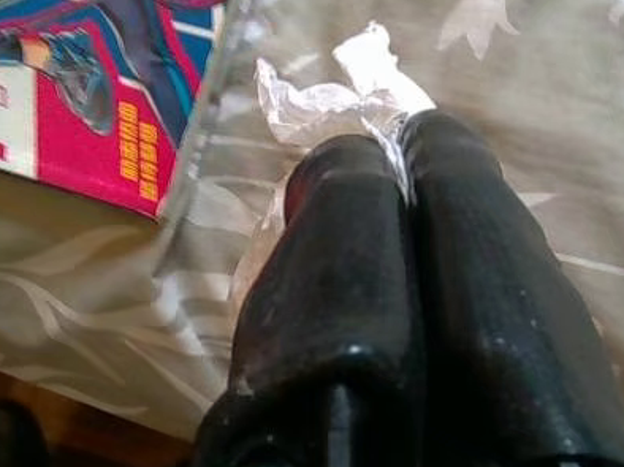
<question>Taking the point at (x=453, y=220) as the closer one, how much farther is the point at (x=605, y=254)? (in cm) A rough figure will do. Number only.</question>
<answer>18</answer>
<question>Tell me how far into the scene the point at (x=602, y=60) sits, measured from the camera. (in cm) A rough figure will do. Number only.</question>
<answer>26</answer>
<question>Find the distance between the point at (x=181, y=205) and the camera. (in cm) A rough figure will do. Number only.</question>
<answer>25</answer>
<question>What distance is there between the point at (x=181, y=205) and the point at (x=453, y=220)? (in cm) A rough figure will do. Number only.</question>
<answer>19</answer>
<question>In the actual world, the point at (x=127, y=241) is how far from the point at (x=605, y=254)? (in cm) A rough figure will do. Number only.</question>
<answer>20</answer>
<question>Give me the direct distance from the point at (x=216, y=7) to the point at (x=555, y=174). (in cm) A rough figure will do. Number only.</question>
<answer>15</answer>
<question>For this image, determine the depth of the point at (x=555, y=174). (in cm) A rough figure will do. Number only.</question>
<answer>26</answer>
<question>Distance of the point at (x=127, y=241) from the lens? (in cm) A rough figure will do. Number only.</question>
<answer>27</answer>
